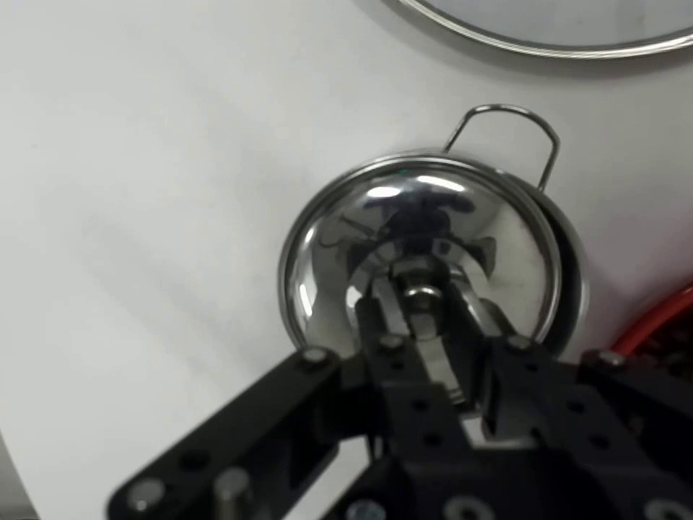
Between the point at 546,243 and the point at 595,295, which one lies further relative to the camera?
the point at 595,295

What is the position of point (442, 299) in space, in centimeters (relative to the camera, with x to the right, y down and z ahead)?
(3.0, 1.2, 16.8)

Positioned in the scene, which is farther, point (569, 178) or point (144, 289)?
point (144, 289)

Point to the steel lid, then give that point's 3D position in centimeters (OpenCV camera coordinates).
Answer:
(323, 268), at (-0.9, 0.3, 19.5)

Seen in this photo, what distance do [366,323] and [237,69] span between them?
0.140 metres

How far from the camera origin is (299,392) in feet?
0.352

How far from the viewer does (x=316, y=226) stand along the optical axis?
0.194 metres

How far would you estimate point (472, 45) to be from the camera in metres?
0.215

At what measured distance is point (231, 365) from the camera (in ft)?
0.912

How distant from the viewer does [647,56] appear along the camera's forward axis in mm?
210

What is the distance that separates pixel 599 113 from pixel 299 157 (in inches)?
4.93

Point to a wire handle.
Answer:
(500, 107)

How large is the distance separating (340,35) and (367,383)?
0.157m

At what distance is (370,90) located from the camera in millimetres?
225

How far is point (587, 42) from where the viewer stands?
0.210 m

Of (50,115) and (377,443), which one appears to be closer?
(377,443)

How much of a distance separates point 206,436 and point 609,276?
0.203 m

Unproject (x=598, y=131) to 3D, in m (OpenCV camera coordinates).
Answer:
(0.102, -0.052, 0.220)

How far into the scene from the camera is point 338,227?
192 mm
